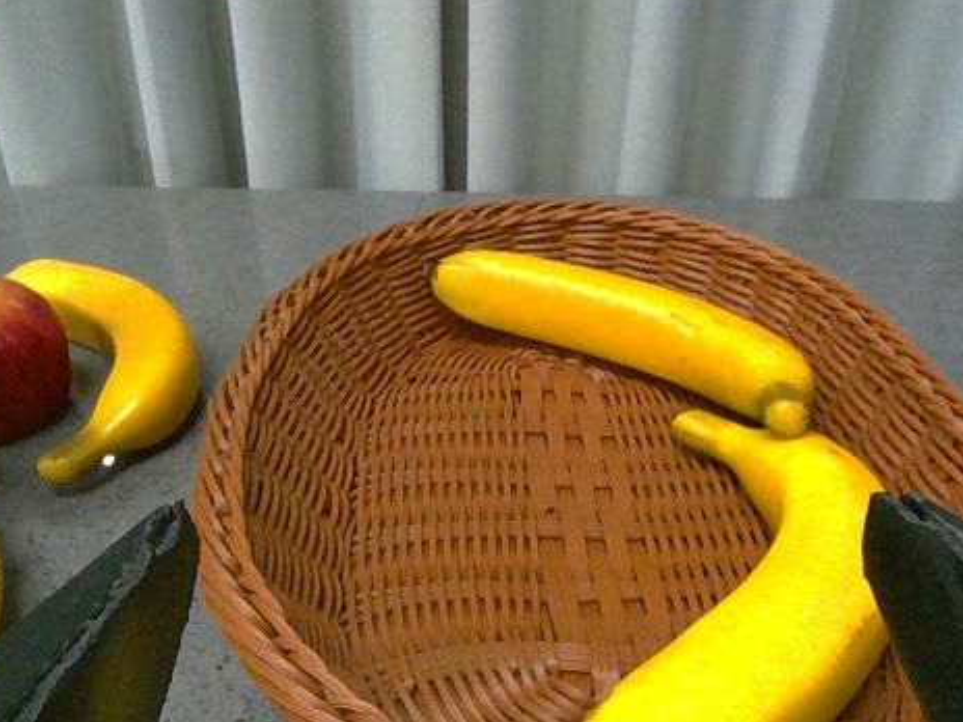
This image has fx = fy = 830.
### Coming at the yellow banana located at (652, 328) from the side nearest the gripper: is that from the right or left in the image?
(A) left (B) right
(A)

### To tow the yellow banana toward the nearer side edge of the picture, do you pull it left?
(A) no (B) yes
(A)

